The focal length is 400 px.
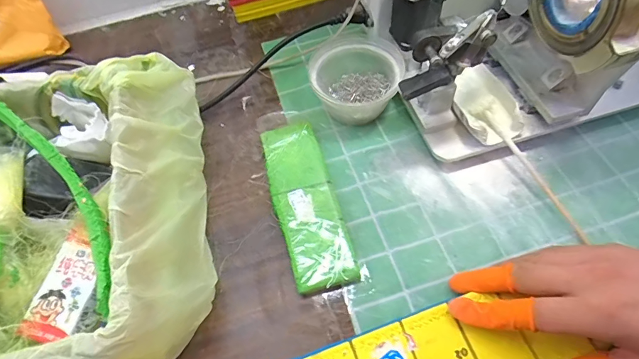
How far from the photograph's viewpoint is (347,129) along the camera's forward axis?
1.432 feet

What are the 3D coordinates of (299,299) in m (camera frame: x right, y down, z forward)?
(-0.017, 0.103, 0.341)

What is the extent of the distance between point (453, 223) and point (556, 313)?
12.3cm

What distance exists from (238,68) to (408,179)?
0.852ft

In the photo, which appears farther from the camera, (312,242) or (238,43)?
(238,43)

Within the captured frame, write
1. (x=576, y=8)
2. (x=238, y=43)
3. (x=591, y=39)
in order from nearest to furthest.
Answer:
(x=591, y=39) → (x=576, y=8) → (x=238, y=43)

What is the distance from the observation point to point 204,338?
32.8cm

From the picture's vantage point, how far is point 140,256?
0.278 meters

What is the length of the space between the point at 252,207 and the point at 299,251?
0.075 meters

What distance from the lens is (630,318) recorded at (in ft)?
0.767

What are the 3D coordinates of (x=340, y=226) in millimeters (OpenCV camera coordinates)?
(19, 43, 362)

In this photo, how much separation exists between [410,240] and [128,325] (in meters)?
0.234

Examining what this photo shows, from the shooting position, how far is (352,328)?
0.326 meters

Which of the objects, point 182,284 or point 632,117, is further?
point 632,117

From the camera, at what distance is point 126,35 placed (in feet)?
1.832

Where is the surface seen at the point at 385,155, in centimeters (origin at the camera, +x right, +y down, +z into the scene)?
(6.9, -2.6, 41.3)

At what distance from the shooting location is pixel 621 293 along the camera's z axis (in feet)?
0.788

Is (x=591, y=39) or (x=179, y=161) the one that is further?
(x=179, y=161)

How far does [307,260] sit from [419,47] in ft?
0.656

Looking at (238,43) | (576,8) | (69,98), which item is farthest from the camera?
(238,43)

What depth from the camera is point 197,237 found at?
360 millimetres

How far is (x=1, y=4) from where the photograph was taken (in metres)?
0.489

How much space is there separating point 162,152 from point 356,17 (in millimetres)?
267
